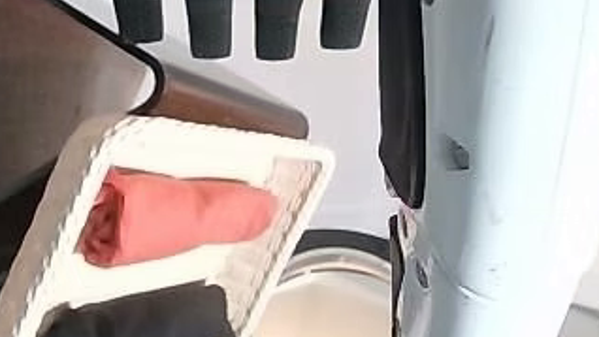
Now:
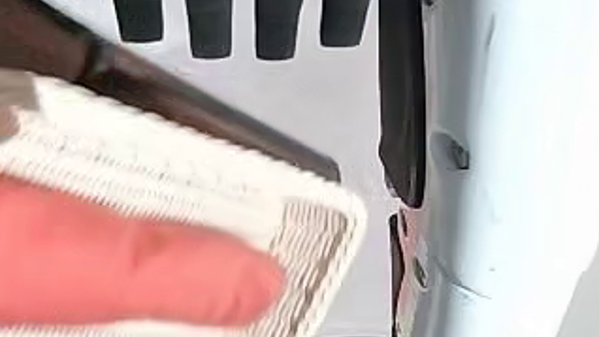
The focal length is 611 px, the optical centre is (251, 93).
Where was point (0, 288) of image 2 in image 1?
[135, 243]
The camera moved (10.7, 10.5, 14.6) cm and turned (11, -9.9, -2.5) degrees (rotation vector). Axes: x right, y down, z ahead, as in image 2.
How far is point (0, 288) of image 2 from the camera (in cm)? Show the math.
In image 1: (135, 243)
Lens distortion: small
Corrected for the turn = (135, 243) rotated by (-11, 9.9, 2.5) degrees = (229, 368)
Disparity in x = 229 − 0 = 229 px
Pixels from centre = 229 − 251 = -22 px
Depth = (focal length × move right − pixels from centre × move ahead) / disparity = (611 × 10.7 − (-22) × 14.6) / 229 = (6537.7 − (-321.2)) / 229 = 6858.9 / 229 = 30.0 cm
